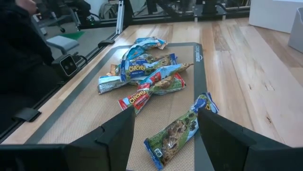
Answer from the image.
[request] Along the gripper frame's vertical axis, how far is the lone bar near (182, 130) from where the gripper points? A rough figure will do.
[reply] Jog 7 cm down.
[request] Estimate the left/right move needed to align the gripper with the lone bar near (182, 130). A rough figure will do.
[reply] Something like 3 cm to the right.
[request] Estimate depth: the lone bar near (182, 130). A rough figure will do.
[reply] Its depth is about 20 cm.
